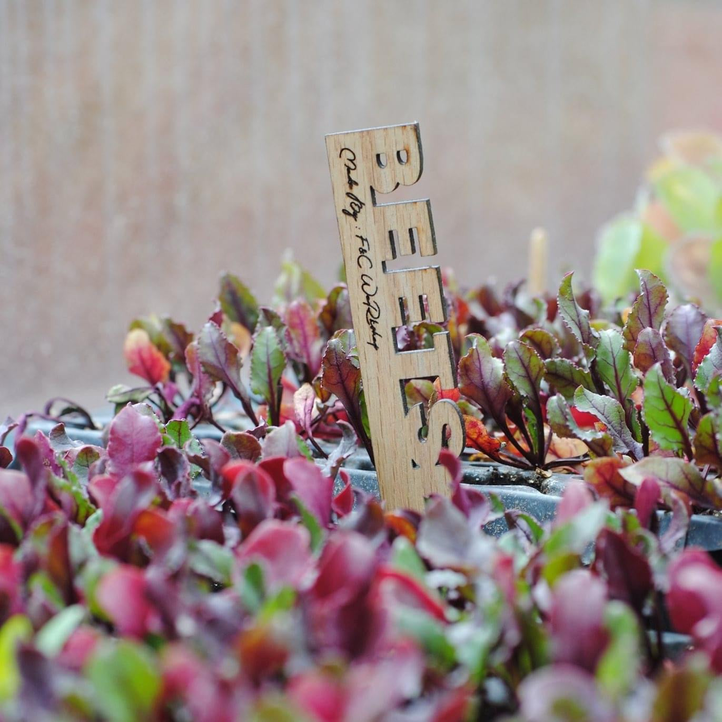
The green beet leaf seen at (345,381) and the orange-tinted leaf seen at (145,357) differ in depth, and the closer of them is the green beet leaf.
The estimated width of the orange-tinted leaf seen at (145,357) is 1.7 centimeters.
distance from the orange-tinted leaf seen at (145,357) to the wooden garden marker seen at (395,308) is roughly 17.8 centimeters
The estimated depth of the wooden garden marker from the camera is 47.5 centimeters.
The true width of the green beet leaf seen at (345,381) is 1.5 centimeters.
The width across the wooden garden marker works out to 3.3 centimeters.
